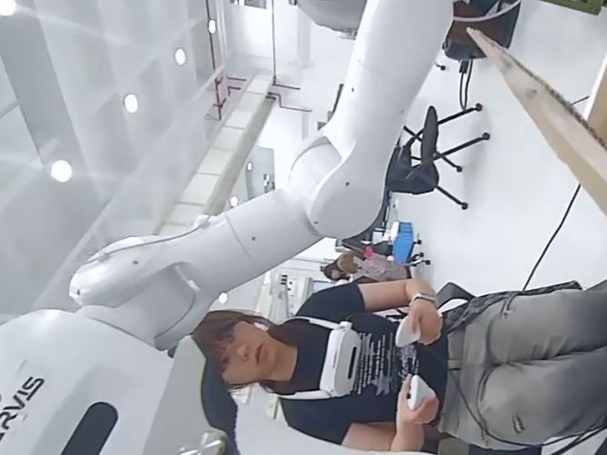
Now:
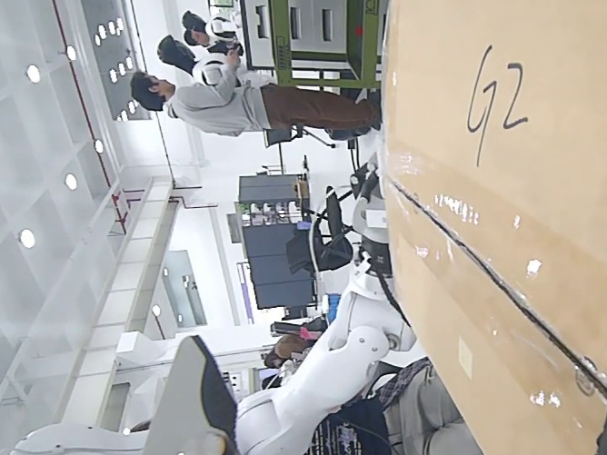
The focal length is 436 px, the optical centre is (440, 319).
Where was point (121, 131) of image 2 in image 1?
[235, 15]
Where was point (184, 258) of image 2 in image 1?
[269, 157]
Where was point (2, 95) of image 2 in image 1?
out of view
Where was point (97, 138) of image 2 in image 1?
[212, 18]
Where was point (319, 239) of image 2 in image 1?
[407, 160]
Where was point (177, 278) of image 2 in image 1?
[259, 175]
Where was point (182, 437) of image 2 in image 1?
on the gripper
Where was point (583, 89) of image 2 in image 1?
out of view
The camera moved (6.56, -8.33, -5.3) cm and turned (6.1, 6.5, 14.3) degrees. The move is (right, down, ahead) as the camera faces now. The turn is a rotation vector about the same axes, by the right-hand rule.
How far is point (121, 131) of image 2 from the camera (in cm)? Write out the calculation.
Match in image 1: (235, 15)
Lens distortion: too large to triangulate
Depth ≈ 569.8 cm
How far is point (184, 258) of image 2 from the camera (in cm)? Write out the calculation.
Match in image 1: (269, 157)
Lens distortion: small
Without the rotation = (269, 157) rotated by (-6.1, -6.5, -14.3) degrees = (185, 254)
Parallax in y = 254 − 258 = -4 px, too small to triangulate
Depth ≈ 590.3 cm
